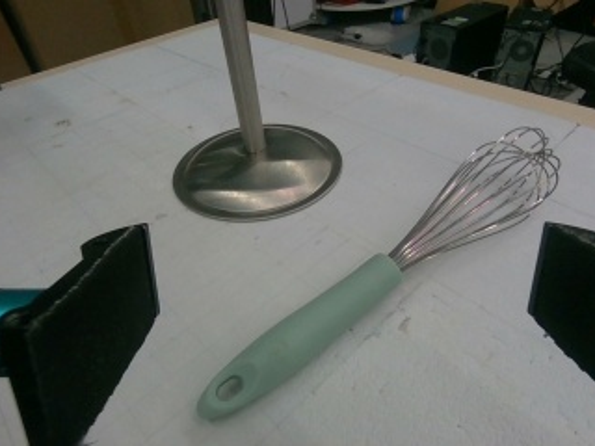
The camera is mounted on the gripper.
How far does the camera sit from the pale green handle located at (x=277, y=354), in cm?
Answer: Close to 19.6 cm.
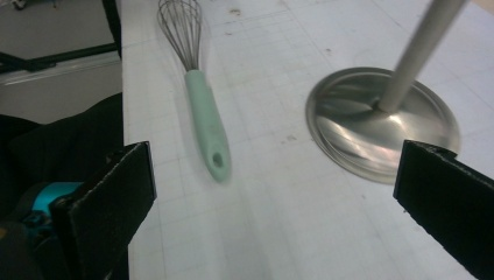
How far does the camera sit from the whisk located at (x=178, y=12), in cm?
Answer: Close to 38.9 cm.
